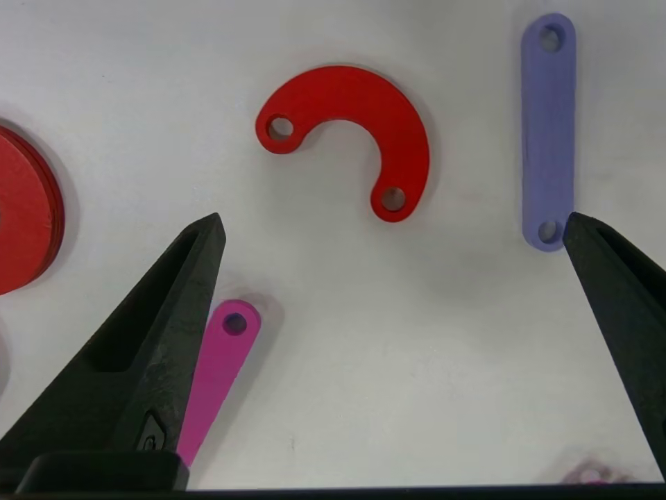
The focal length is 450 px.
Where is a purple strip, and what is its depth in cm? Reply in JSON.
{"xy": [548, 132], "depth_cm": 16.7}
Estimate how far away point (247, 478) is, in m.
0.207
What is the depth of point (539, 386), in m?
0.199
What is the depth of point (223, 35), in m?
0.166
